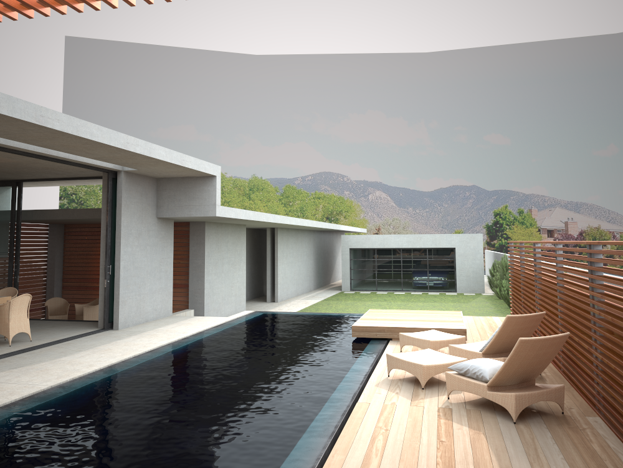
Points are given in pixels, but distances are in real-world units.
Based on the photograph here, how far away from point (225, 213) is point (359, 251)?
50.5ft

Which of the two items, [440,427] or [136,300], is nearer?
[440,427]

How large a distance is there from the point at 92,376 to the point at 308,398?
10.1ft

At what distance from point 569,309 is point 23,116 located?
7.25 meters

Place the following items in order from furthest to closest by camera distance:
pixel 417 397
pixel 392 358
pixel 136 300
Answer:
pixel 136 300 > pixel 392 358 > pixel 417 397

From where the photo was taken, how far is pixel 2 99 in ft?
20.7

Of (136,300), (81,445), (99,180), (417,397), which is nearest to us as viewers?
(81,445)

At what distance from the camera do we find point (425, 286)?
26.9 metres

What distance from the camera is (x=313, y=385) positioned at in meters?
6.97

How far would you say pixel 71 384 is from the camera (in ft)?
23.3

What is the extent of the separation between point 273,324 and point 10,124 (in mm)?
6810

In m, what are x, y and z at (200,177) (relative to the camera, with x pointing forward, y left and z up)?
(12.57, 2.56, 1.29)

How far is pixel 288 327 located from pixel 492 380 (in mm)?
6403

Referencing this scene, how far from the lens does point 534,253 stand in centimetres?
918

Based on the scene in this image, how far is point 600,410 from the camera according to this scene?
5.78 meters

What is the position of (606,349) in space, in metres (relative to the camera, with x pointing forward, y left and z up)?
(5.41, -2.83, -1.10)

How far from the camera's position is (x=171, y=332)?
1108 centimetres

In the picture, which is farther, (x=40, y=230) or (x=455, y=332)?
(x=40, y=230)

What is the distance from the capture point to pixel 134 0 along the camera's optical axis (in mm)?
2982

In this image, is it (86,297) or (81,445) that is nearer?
(81,445)

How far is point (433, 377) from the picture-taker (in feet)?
23.9

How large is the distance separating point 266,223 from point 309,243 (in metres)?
10.5

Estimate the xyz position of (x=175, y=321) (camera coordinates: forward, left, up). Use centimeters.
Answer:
(1255, 304, -196)
